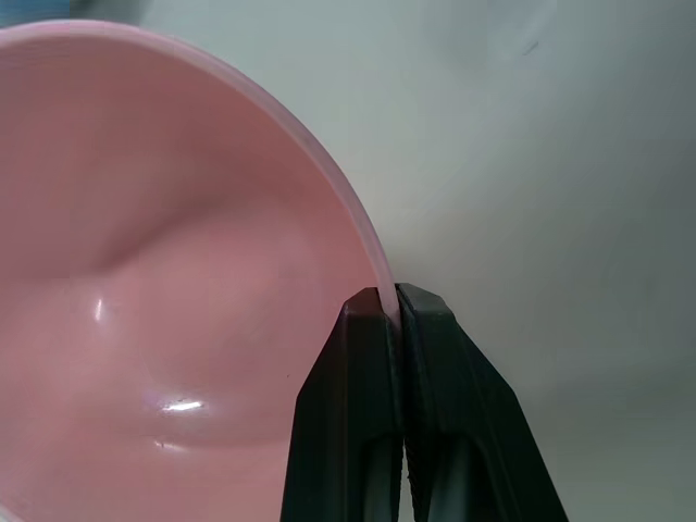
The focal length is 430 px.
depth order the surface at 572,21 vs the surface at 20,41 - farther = surface at 572,21
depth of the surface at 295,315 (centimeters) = 12.7
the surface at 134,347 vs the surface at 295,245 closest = surface at 295,245
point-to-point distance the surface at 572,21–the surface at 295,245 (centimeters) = 10.8
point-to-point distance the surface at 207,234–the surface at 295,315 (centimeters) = 3.6
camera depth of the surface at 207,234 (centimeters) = 12.9
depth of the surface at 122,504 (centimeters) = 13.6
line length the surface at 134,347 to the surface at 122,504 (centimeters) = 5.0
